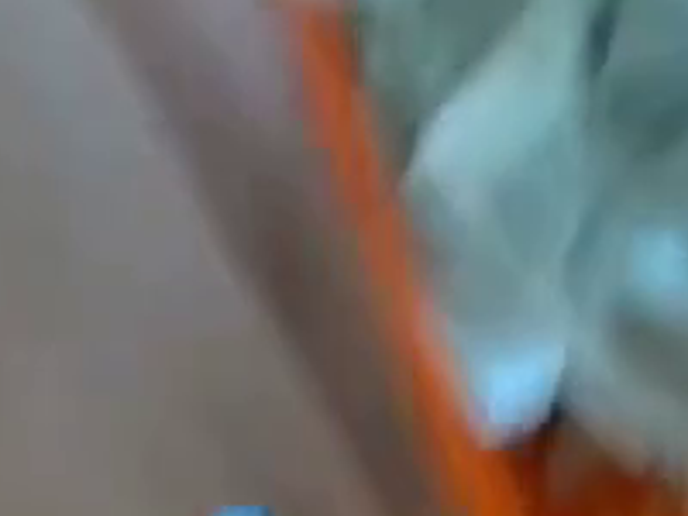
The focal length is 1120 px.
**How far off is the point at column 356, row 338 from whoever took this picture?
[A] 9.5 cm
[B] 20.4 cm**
B

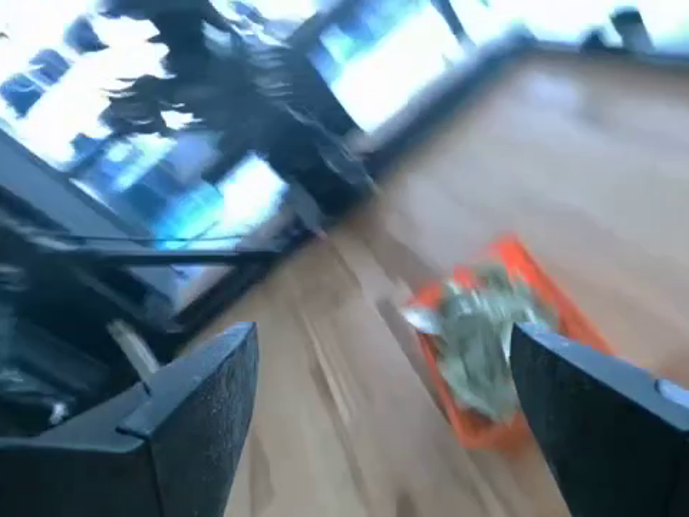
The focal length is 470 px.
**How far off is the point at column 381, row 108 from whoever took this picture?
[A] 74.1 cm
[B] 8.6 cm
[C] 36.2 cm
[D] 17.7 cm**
A

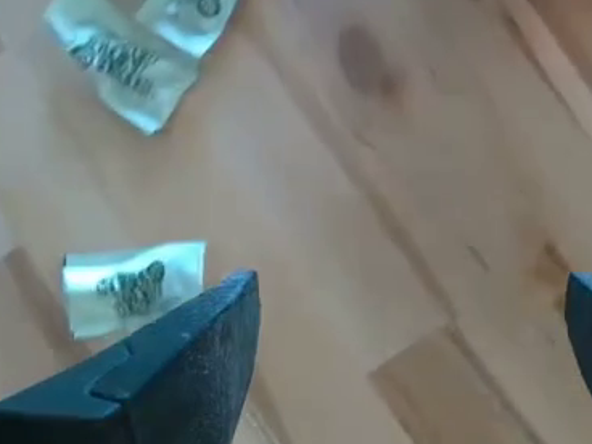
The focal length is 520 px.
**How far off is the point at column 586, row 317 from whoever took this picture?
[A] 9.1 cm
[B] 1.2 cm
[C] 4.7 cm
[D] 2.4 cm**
A

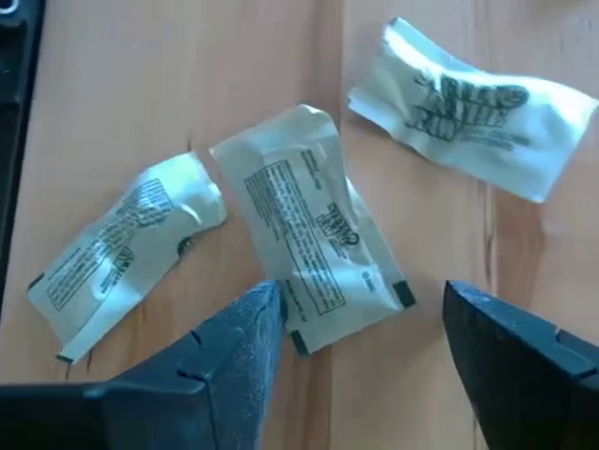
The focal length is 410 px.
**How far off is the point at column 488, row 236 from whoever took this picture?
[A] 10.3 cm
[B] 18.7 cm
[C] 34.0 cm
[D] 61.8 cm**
A

